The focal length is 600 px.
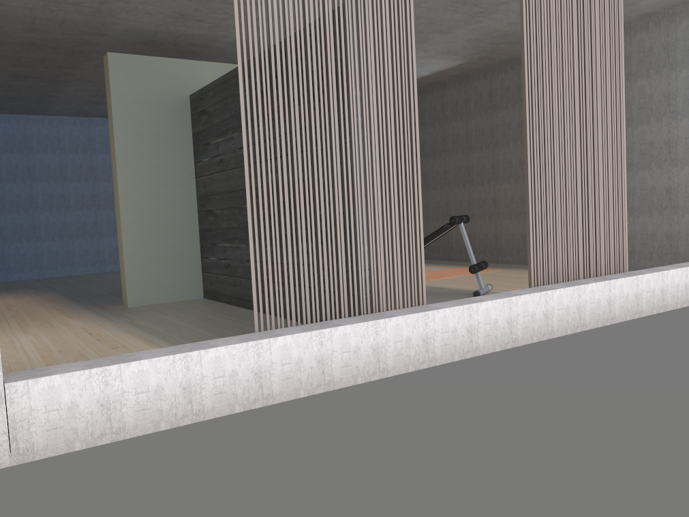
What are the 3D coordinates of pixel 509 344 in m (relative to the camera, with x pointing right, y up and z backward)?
(1.00, -0.52, -3.67)

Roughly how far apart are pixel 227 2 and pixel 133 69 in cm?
129

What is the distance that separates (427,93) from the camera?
9577 millimetres

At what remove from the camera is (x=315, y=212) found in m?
3.18

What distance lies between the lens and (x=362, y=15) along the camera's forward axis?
3.27 meters

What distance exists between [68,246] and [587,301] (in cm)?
921

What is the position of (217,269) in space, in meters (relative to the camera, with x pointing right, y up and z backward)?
(-1.27, -0.11, -6.08)

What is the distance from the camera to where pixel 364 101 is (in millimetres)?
3289

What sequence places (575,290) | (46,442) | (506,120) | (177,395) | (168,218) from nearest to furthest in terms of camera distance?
(46,442) → (177,395) → (575,290) → (168,218) → (506,120)

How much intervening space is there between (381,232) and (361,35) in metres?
1.07

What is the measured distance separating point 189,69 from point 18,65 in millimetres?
2355

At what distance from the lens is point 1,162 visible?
32.8ft

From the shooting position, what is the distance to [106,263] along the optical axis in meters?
11.0

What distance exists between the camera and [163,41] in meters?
6.48

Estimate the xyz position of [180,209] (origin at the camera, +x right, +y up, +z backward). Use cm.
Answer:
(-171, 51, -634)

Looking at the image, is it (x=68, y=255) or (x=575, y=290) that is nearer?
(x=575, y=290)

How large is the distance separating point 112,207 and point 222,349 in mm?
9177

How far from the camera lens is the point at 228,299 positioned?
590 cm

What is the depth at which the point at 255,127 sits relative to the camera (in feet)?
9.68

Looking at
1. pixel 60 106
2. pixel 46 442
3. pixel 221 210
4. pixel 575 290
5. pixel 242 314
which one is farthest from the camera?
pixel 60 106

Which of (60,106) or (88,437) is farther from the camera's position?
(60,106)

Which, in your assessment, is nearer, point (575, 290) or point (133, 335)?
point (575, 290)

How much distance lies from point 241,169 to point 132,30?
2045 mm
